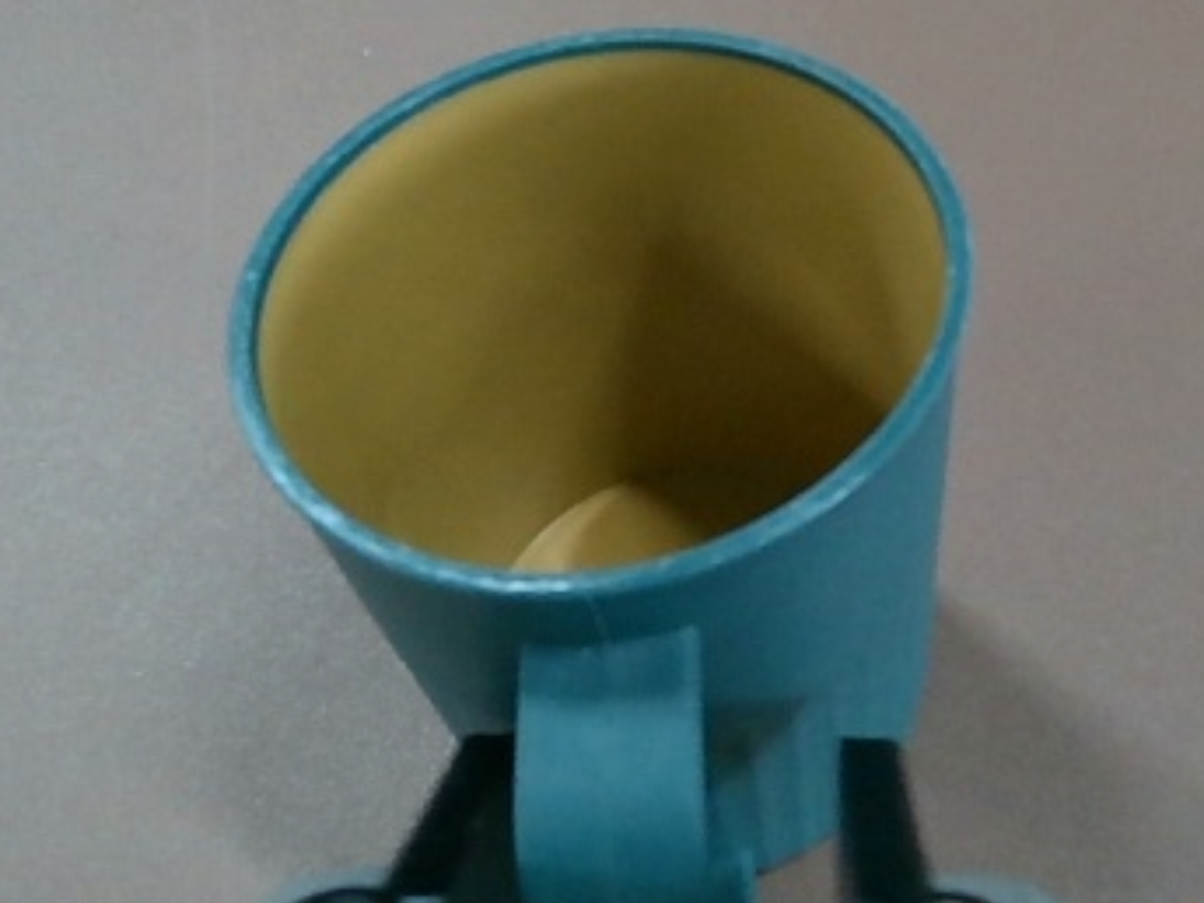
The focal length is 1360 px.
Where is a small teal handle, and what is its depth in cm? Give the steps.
Position in the image: (635, 897)
Edge pixels: (519, 867), (727, 844)
Size in the image = sqrt((727 - 519)**2 + (867 - 844)**2) = 209 px
Physical size ~ 2.0 cm
Depth = focal length * physical size / size in the image = 1360 * 2.0 / 209 = 13.0 cm
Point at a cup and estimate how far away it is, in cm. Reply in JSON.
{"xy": [596, 334], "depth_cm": 20.7}
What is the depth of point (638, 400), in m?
0.223
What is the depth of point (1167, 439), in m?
0.247
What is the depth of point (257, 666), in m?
0.231
